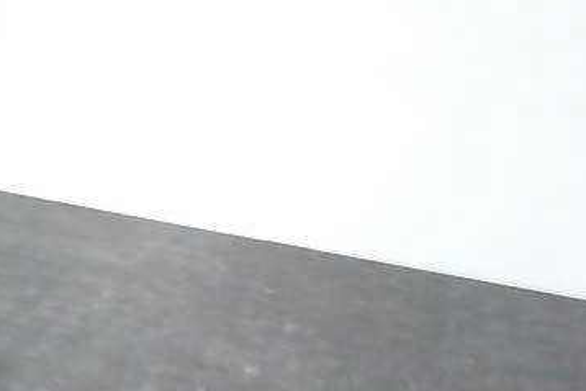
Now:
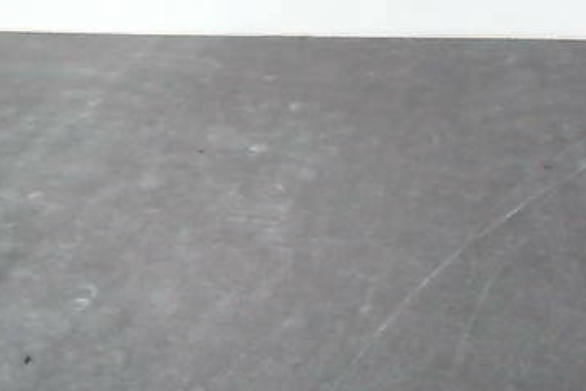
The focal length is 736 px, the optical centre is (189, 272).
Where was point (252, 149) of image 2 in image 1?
[246, 371]
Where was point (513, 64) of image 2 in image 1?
[489, 312]
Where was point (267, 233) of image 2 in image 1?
out of view
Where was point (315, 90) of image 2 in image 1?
[309, 312]
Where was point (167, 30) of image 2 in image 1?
[183, 221]
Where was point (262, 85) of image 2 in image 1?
[262, 298]
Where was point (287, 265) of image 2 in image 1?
out of view
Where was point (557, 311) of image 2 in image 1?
out of view
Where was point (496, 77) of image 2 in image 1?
[473, 325]
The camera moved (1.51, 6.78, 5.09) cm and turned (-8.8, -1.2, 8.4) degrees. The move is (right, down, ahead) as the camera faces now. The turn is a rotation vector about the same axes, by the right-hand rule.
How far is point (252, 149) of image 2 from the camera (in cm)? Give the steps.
Match in image 1: (246, 371)
Lens distortion: small
Corrected for the turn = (246, 371) rotated by (8.8, 1.2, -8.4) degrees = (267, 247)
Parallax in y = 247 - 149 = 98 px
Pixels from centre = 247 - 272 = -25 px
Depth = (focal length · move down - pixels from centre · move ahead) / parallax = (736 · 6.78 - (-25) · 5.09) / 98 = (4990.08 - (-127.25)) / 98 = 5117.33 / 98 = 52.2 cm
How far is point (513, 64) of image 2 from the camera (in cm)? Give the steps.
Match in image 1: (489, 312)
Lens distortion: small
Corrected for the turn = (489, 312) rotated by (8.8, 1.2, -8.4) degrees = (504, 153)
Parallax in y = 153 - 64 = 89 px
Pixels from centre = 153 - 272 = -119 px
Depth = (focal length · move down - pixels from centre · move ahead) / parallax = (736 · 6.78 - (-119) · 5.09) / 89 = (4990.08 - (-605.71)) / 89 = 5595.79 / 89 = 62.9 cm
